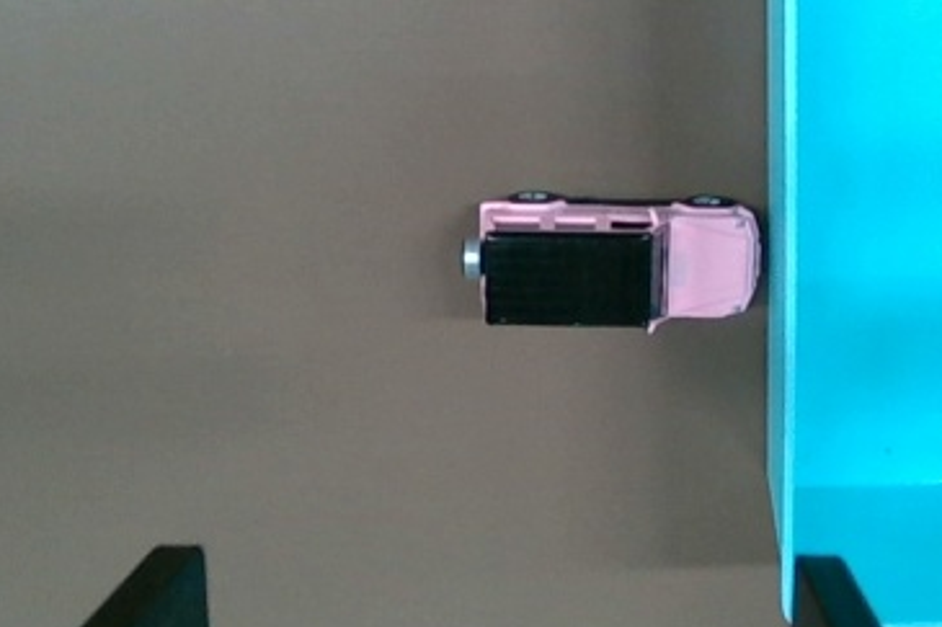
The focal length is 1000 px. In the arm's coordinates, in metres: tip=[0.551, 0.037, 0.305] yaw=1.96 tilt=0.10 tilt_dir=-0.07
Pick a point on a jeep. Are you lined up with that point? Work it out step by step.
Jeep: at (607, 267)
Where the gripper would land: (570, 216)
Gap right in the image ≈ 0.016 m
Gap up in the image ≈ -0.019 m
Image right, in the arm's axes = (cos(yaw), sin(yaw)) = (cos(1.96), sin(1.96)) = (-0.379, 0.925)
Image up, in the arm's axes = (-sin(yaw), cos(yaw)) = (-0.925, -0.379)
Move = gap right × image right + gap up × image up = 0.016 × (-0.379, 0.925) + (-0.019) × (-0.925, -0.379) = (0.012, 0.022) m
Goal = tip + move = (0.551, 0.037) + (0.012, 0.022) = (0.563, 0.059) m
Length of the move = √(0.012² + 0.022²) = 0.025 m
Lined up (within 0.02 m)? 0.025 ≥ 0.02, so no
